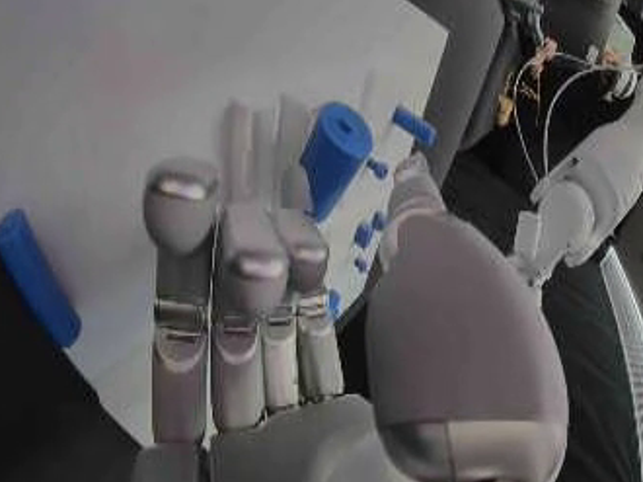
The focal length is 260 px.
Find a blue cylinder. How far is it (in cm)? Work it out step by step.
Pixel: (340, 141)
Edge pixels: (306, 146), (353, 177)
Size in pixels = √((353 − 306)² + (177 − 146)²) = 56 px
Physical size ≈ 3.1 cm
Depth = focal length × physical size ÷ size in pixels = 260 × 3.1 ÷ 56 = 14.4 cm
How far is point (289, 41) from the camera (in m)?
0.120
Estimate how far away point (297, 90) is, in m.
0.141
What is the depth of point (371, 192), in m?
0.292
